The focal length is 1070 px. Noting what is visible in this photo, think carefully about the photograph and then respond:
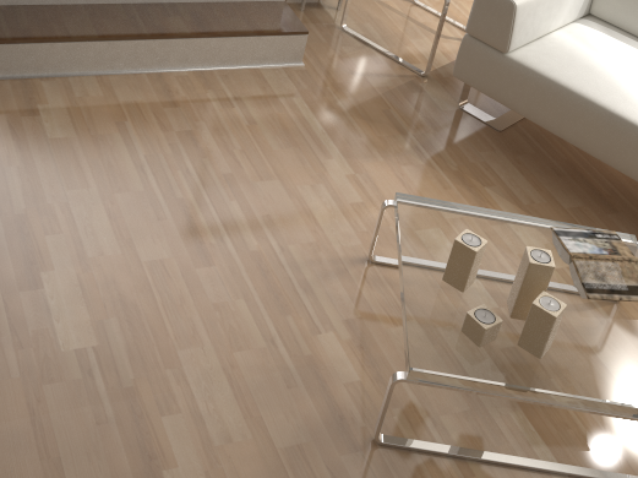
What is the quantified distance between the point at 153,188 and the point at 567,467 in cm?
143

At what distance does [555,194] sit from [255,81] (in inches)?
45.8

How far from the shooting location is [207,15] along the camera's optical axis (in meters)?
4.02

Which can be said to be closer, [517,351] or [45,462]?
[45,462]

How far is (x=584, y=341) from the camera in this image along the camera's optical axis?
285 cm

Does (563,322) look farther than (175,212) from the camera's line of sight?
No

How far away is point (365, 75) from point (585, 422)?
1.72 m

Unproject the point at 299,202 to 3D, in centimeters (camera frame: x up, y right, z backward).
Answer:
(12, -6, -348)

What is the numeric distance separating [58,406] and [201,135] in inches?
48.7

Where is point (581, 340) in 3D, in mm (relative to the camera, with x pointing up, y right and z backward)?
(-247, 665, -2849)

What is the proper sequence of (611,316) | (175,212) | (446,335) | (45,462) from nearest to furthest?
(45,462)
(446,335)
(611,316)
(175,212)

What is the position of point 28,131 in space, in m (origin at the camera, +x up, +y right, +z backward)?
(0.34, -0.94, -3.48)

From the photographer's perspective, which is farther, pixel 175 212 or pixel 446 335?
pixel 175 212

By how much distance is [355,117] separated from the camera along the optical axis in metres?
3.95

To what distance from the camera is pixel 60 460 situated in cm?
257

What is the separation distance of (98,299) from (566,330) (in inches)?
48.2

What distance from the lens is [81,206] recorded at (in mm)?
3245

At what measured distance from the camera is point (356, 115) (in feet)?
13.0

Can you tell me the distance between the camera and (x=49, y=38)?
366 cm

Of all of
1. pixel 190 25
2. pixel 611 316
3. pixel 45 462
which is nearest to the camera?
pixel 45 462

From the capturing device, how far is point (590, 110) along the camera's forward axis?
11.9 ft

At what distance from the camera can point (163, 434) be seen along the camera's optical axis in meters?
2.68

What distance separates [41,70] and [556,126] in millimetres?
1809
